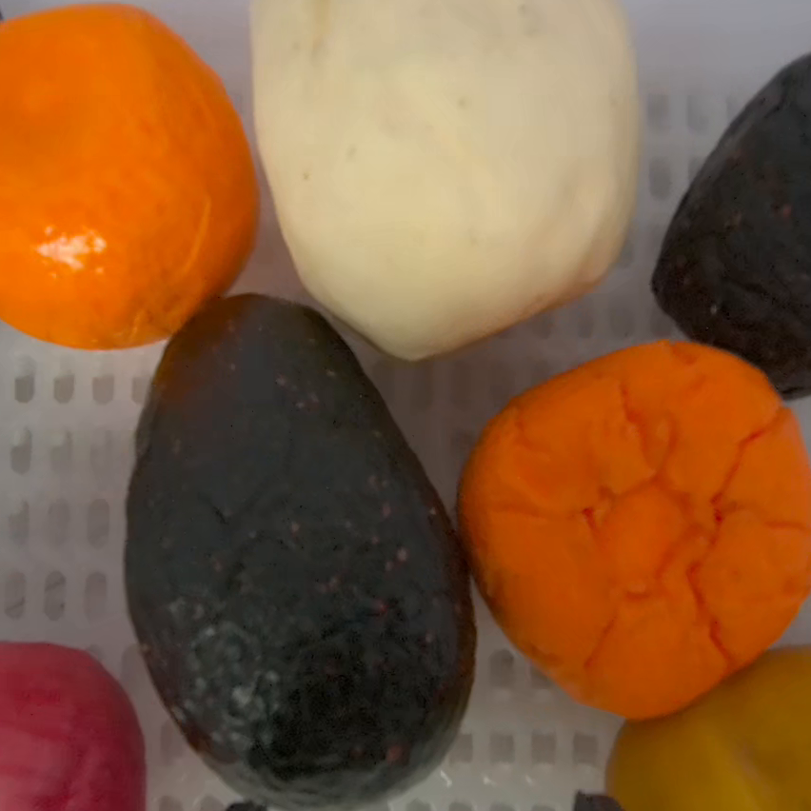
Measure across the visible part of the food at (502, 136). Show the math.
Real size ~ 6.6 cm
Edge pixels: (258, 136), (639, 136)
Apparent size = 639 - 258 = 381 px
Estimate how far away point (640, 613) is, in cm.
11.1
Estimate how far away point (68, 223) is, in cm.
11.3
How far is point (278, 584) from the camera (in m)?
0.103
